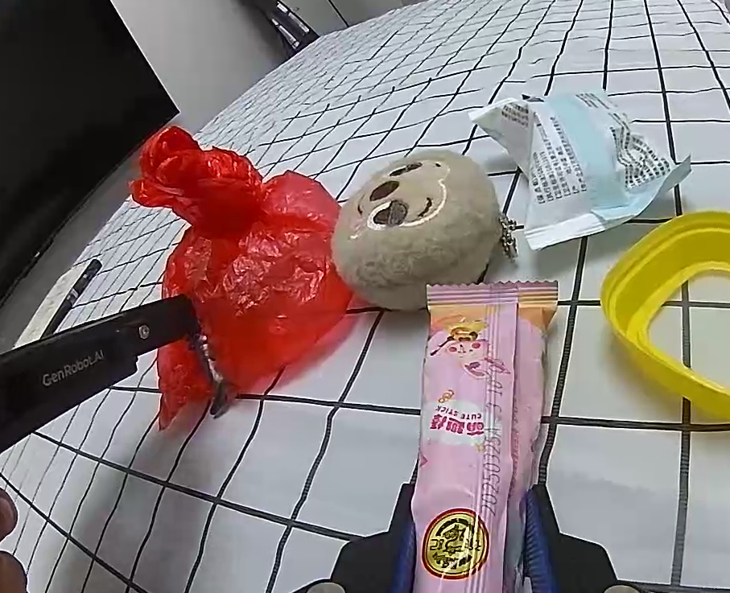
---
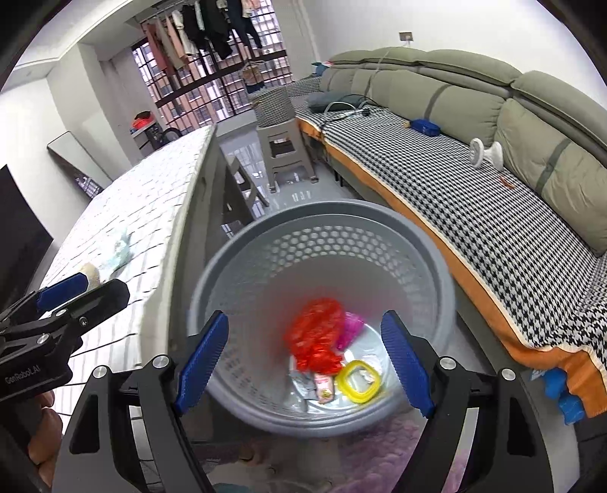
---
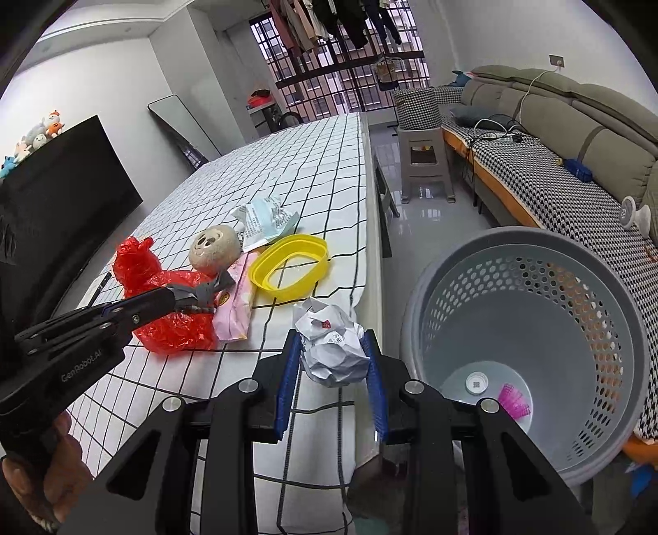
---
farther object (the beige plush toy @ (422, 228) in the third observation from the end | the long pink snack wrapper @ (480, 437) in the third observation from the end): beige plush toy
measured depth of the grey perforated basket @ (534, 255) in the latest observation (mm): 223
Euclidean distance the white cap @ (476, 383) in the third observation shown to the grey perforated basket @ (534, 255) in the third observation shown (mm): 238
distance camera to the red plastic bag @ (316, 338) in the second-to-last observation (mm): 364
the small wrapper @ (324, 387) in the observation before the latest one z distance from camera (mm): 356
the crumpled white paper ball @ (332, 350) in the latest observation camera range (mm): 104
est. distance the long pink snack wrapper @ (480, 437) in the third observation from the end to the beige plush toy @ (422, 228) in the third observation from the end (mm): 84
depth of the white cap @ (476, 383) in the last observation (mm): 349
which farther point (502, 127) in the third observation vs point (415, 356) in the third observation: point (502, 127) in the third observation
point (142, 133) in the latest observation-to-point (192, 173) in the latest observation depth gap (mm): 636
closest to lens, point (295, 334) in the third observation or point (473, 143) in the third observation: point (295, 334) in the third observation
